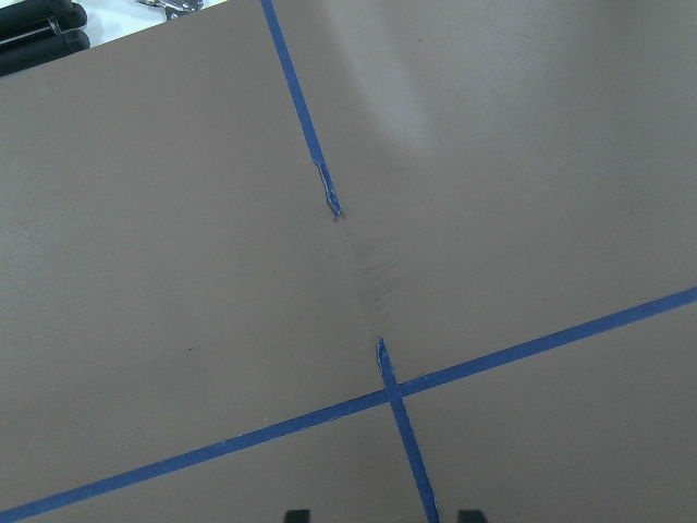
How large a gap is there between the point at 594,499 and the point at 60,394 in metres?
0.410

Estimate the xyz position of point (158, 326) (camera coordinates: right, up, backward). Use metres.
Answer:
(-0.156, -0.051, -0.416)

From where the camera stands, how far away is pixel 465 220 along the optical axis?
40.9 centimetres

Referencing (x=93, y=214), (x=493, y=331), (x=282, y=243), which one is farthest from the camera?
(x=93, y=214)

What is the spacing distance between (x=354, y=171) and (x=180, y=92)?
18.8cm

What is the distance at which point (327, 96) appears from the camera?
0.456 meters

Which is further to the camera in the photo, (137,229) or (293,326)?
(137,229)

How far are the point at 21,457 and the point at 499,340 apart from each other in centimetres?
38.5

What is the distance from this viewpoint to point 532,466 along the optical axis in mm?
355

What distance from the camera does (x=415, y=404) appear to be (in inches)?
14.78

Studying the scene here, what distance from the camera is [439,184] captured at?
0.420m

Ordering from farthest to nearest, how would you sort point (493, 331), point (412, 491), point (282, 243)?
point (282, 243)
point (493, 331)
point (412, 491)

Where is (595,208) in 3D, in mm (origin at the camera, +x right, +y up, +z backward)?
(194, 44, -399)

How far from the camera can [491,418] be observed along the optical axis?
0.367m

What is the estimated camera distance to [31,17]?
59.0 cm

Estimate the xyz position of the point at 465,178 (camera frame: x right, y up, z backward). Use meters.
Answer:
(0.096, 0.071, -0.419)

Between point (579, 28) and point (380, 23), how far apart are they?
0.579ft

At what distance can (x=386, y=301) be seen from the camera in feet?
1.310

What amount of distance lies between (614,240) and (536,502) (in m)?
0.203

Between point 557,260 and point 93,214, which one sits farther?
point 93,214

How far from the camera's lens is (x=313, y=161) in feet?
1.444

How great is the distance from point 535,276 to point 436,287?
2.99 inches

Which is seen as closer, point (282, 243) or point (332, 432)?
point (332, 432)
